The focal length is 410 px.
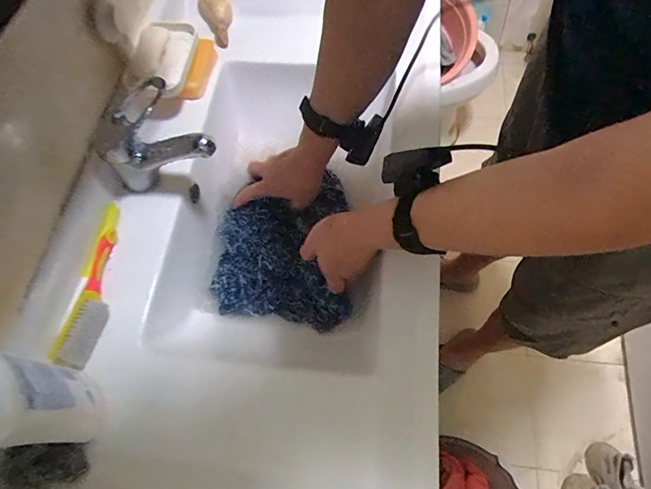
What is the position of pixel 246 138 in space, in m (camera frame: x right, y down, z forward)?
(-0.144, -0.192, 0.754)

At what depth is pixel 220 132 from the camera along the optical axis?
2.261 feet

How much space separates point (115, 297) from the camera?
0.515 metres

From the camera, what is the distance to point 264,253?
64.2 cm

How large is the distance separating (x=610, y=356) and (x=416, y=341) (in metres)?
1.076

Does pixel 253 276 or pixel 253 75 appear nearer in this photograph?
pixel 253 276

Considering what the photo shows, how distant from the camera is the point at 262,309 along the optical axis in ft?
2.009

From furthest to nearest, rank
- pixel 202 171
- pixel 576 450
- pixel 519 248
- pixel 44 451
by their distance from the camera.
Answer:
pixel 576 450, pixel 202 171, pixel 44 451, pixel 519 248

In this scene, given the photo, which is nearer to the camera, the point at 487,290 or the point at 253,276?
the point at 253,276

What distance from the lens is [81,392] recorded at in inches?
17.44

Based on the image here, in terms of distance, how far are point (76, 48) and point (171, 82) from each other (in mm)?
117

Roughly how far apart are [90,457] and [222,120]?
1.653 ft

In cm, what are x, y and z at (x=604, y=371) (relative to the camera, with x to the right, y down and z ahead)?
(81.9, 37.2, 121.9)

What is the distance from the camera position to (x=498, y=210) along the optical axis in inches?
12.94

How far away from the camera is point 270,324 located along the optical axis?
599 millimetres

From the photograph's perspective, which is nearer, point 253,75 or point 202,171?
point 202,171

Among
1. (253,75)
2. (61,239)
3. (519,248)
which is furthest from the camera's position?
(253,75)

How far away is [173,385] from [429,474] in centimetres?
30.5

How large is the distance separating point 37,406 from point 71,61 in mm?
402

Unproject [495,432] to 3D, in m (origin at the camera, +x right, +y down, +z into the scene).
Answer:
(0.509, 0.564, 1.243)

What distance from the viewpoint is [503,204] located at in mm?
328

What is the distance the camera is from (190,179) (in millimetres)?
603

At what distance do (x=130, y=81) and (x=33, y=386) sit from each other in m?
0.447
